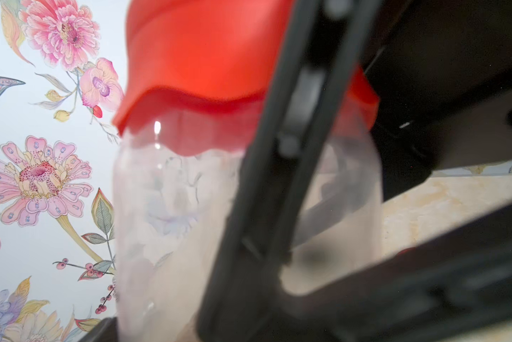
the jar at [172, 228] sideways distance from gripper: Left by 1.7cm.
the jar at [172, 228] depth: 6.9cm.
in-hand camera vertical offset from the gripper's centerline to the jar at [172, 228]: Up by 4.9cm.
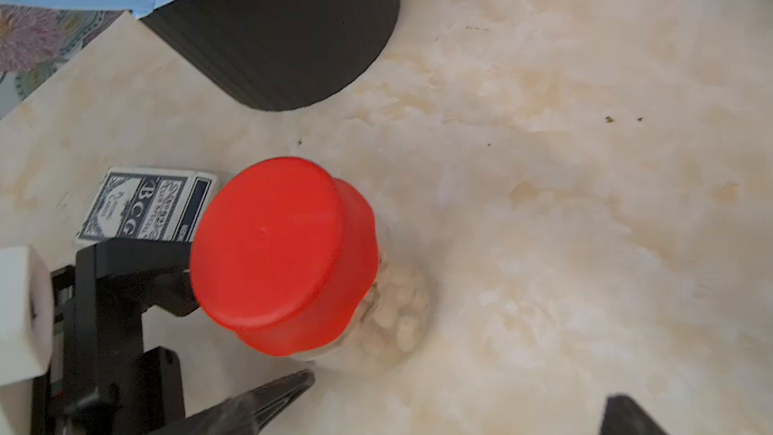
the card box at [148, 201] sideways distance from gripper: Left by 21.5cm.
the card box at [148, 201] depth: 34.9cm.
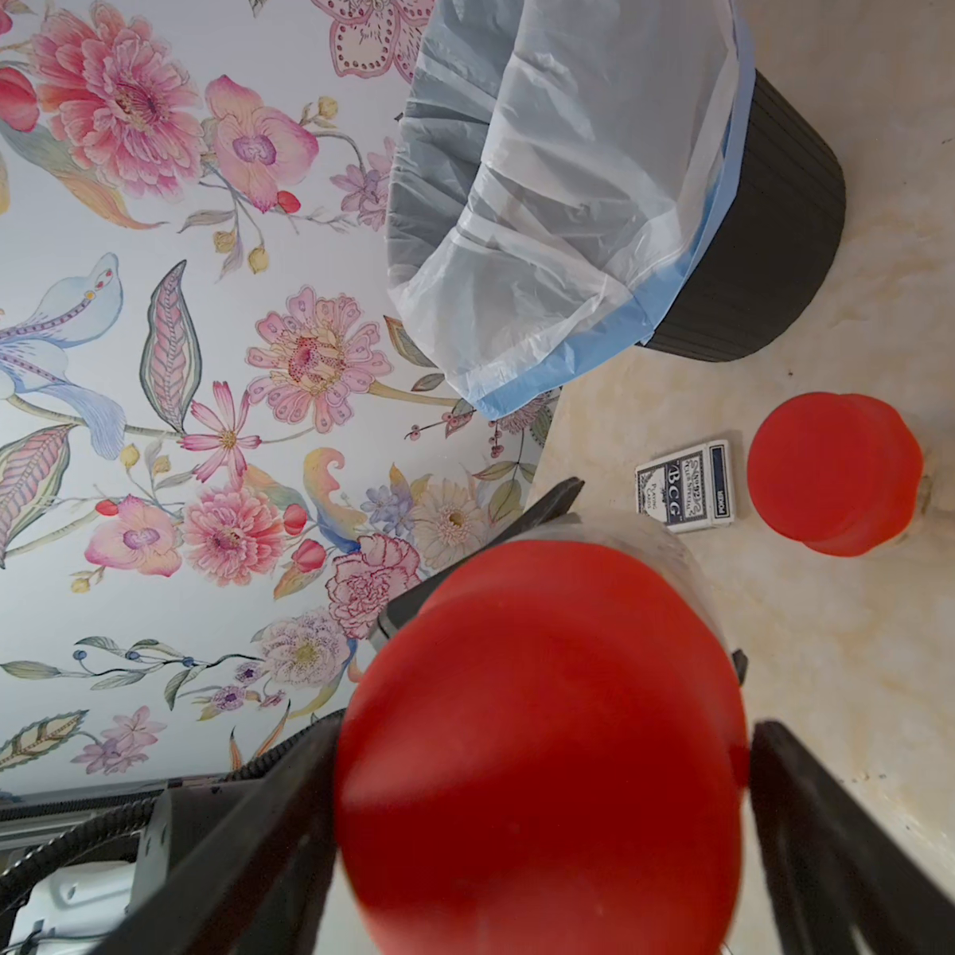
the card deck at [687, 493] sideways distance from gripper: Right by 11.6cm.
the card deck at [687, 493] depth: 45.5cm.
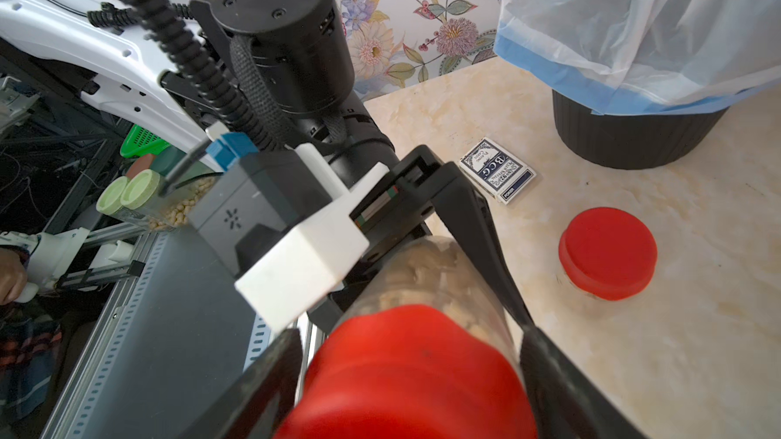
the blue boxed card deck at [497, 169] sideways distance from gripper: Right by 13.3cm.
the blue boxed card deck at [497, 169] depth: 45.1cm.
